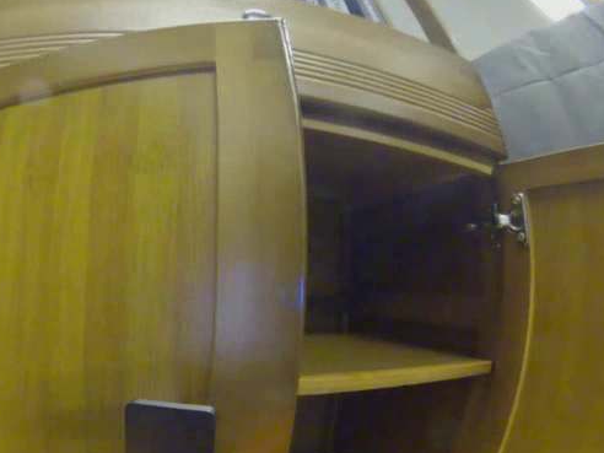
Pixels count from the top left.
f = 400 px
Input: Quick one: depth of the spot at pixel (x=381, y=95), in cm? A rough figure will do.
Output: It's roughly 34 centimetres from the lens.
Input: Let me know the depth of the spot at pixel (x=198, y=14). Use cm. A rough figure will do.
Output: Estimated at 29 centimetres.
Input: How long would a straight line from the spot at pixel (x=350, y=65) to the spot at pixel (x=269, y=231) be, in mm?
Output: Estimated: 250 millimetres.
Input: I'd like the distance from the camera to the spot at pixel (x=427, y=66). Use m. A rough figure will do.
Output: The depth is 0.39 metres.
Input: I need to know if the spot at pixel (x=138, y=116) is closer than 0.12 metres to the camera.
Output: No
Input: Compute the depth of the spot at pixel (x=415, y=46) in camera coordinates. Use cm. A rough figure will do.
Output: Close to 40 centimetres.
